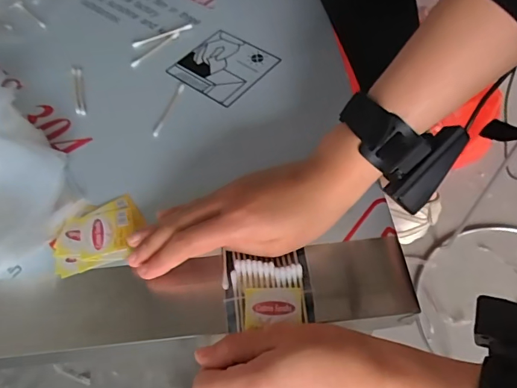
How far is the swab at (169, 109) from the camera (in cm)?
41.4
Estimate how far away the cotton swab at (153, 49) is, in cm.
47.0
